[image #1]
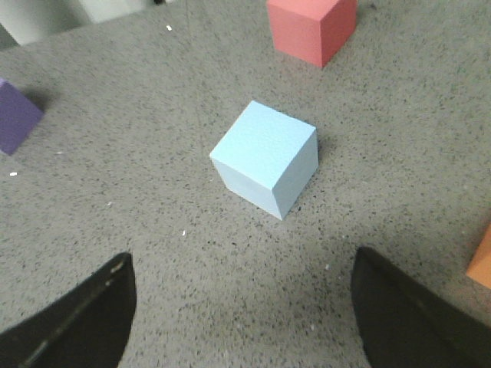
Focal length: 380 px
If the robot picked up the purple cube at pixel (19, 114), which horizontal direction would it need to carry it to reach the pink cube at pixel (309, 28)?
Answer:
Right
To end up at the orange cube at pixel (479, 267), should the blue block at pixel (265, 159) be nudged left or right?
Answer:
Right
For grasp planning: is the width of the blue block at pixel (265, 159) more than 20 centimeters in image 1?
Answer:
No
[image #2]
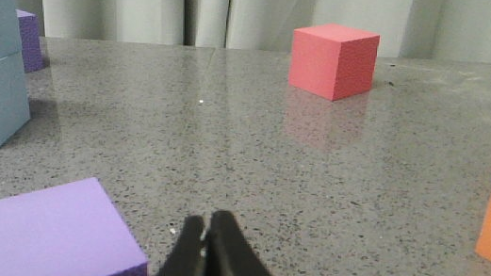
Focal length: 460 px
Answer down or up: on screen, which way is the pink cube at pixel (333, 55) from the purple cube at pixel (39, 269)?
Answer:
Up
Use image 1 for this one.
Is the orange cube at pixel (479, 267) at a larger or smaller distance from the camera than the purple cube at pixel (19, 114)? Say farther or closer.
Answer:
Closer
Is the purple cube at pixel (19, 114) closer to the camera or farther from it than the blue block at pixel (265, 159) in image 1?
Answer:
Farther
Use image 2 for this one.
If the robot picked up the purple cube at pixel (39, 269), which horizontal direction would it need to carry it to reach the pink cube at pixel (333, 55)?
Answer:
Right
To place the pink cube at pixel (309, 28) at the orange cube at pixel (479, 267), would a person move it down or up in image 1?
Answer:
Down
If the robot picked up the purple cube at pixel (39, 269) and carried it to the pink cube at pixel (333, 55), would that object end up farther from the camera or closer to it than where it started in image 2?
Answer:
Farther
